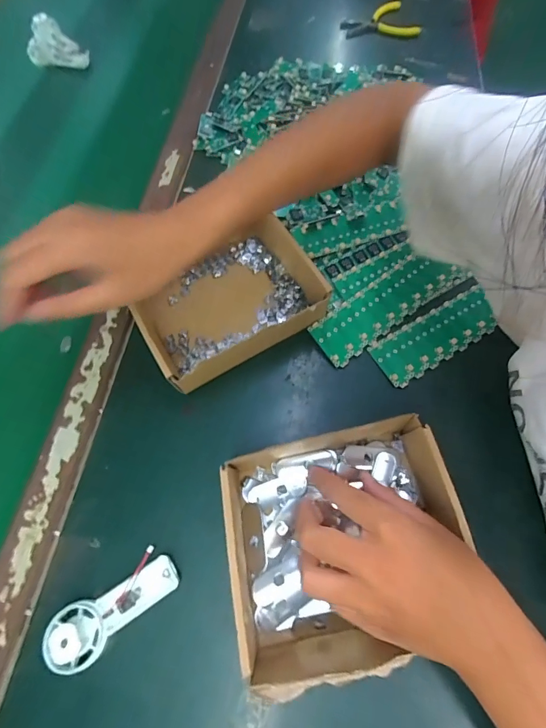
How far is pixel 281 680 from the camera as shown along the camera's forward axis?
259 mm

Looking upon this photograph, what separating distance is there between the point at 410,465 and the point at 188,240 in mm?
262

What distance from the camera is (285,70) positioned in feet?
1.726

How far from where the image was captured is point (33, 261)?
24.6 cm

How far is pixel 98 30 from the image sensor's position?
569mm

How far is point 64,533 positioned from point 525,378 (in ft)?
1.311

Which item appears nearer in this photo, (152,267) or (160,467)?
(152,267)

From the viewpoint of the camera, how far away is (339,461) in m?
0.344

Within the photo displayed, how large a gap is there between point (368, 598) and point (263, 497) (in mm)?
115

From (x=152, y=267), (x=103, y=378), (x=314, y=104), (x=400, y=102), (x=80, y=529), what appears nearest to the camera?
(x=152, y=267)

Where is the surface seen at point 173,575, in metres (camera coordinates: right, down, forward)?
(-0.075, 0.159, 0.317)

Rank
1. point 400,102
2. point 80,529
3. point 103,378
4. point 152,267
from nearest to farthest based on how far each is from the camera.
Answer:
point 152,267 → point 400,102 → point 80,529 → point 103,378

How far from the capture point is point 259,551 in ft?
1.054

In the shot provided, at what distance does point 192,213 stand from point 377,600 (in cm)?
28.6

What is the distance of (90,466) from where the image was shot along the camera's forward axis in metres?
0.357

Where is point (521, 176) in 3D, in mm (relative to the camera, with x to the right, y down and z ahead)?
(173, -131, 245)

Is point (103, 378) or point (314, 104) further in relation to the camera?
point (314, 104)

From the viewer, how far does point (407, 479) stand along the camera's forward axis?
1.108 ft

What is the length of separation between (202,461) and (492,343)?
1.017ft

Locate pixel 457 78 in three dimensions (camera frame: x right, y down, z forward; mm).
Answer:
(286, -444, 537)

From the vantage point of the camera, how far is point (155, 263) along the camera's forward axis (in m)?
0.270

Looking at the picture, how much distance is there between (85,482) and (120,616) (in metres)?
0.106
